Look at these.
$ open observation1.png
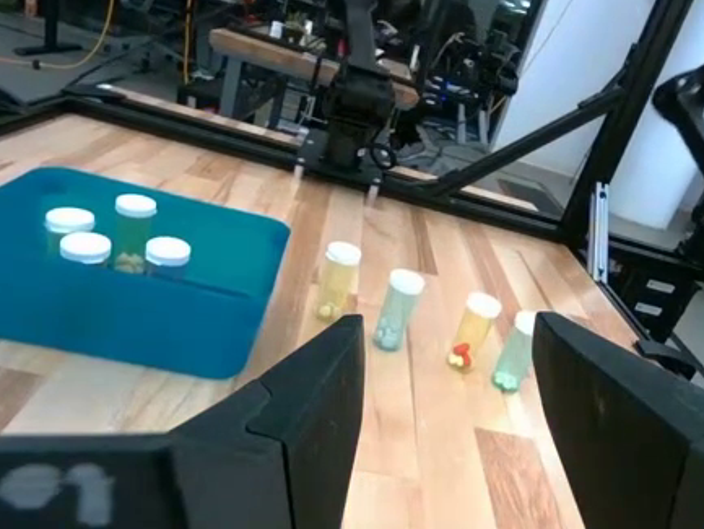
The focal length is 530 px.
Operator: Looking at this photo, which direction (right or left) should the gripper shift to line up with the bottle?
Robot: left
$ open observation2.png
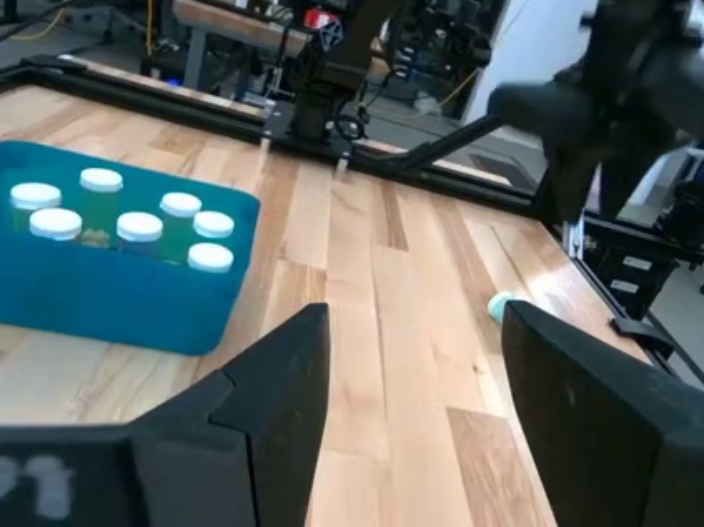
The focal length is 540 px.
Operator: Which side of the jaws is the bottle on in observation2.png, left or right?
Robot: left
